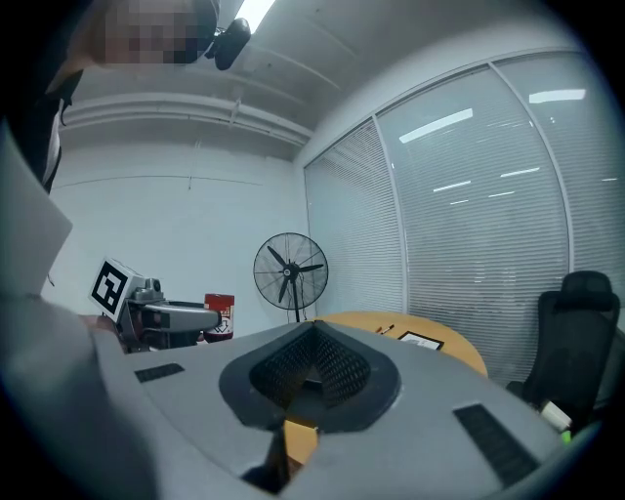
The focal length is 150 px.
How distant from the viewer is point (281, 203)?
1.858 m

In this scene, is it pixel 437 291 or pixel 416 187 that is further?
pixel 416 187

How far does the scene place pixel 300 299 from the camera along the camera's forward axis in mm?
1522

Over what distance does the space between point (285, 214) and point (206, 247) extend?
1.017 m

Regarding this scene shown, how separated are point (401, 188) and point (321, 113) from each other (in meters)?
1.494

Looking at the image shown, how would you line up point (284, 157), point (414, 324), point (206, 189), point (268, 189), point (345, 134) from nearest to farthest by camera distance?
point (414, 324) → point (345, 134) → point (206, 189) → point (268, 189) → point (284, 157)

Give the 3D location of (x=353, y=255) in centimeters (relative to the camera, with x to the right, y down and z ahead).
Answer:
(36.4, 4.3, 131.7)

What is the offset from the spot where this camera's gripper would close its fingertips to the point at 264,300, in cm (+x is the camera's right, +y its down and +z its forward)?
(-56.1, 52.6, 152.5)

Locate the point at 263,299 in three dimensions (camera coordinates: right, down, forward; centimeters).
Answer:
(-57.7, 56.6, 162.6)

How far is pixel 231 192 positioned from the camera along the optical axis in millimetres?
1513

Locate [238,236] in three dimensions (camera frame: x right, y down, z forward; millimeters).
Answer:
(-821, -153, 1535)

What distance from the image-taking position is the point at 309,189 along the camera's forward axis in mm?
1776

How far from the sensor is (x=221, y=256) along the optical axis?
4.645 ft

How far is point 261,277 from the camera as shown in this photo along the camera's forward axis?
1459mm

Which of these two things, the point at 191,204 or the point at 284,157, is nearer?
the point at 191,204

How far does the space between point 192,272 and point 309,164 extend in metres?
1.828

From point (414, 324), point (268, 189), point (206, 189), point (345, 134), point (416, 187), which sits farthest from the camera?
point (268, 189)

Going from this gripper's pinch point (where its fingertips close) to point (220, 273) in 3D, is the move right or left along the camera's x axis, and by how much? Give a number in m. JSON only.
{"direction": "left", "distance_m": 0.964}

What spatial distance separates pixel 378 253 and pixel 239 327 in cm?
161.3

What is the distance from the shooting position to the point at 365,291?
1218mm

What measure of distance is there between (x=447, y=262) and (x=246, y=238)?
5.927 feet

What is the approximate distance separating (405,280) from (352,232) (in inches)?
23.98

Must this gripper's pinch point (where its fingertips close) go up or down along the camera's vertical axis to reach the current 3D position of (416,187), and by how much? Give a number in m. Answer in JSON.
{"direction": "up", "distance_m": 0.487}

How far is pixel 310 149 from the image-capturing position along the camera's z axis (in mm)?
1696

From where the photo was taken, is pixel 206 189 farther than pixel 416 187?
Yes

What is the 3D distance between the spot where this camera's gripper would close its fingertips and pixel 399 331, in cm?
84.2

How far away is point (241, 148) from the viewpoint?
1.589 m
